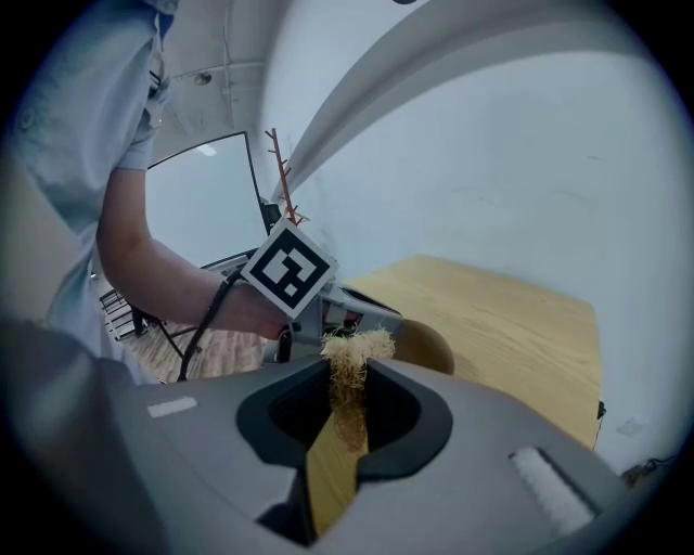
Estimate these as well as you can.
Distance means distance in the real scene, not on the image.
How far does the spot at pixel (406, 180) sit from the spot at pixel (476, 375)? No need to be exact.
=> Approx. 615 mm
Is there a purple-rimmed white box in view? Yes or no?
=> No
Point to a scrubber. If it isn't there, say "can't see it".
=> (352, 363)
